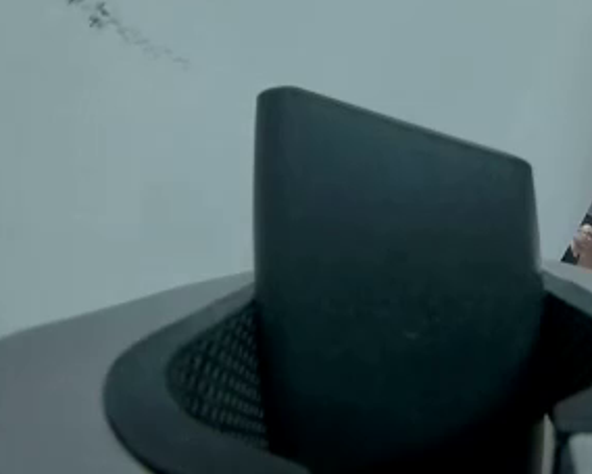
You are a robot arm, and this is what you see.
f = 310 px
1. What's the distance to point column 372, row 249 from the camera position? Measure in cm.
Looks like 8.7 centimeters.
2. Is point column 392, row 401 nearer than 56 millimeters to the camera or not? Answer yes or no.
No
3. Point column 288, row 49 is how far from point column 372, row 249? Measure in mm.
Close to 114 millimeters.
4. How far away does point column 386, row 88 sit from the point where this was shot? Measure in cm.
Approximately 18.4 centimeters.
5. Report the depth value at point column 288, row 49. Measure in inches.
Roughly 5.6 inches.
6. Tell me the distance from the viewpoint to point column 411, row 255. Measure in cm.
Approximately 8.6 centimeters.
